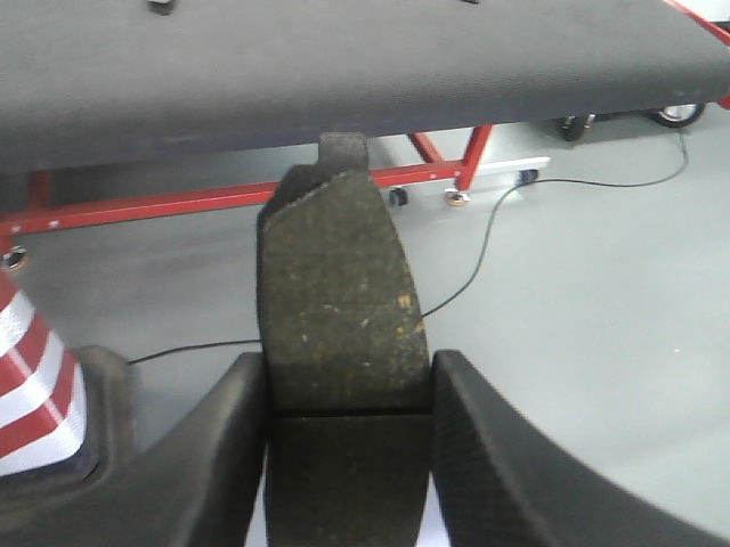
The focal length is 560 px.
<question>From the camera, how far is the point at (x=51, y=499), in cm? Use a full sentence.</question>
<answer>Looking through the camera, the point at (x=51, y=499) is about 104.9 centimetres away.</answer>
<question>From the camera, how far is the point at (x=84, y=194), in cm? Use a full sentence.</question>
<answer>Looking through the camera, the point at (x=84, y=194) is about 170.3 centimetres away.</answer>
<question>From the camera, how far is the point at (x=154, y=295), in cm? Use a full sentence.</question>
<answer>Looking through the camera, the point at (x=154, y=295) is about 146.5 centimetres away.</answer>
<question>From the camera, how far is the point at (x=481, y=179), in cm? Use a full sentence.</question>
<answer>Looking through the camera, the point at (x=481, y=179) is about 191.9 centimetres away.</answer>
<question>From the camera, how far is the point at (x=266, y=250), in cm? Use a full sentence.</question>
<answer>Looking through the camera, the point at (x=266, y=250) is about 13.1 centimetres away.</answer>
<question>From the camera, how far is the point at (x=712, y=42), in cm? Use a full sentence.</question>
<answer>Looking through the camera, the point at (x=712, y=42) is about 90.0 centimetres away.</answer>
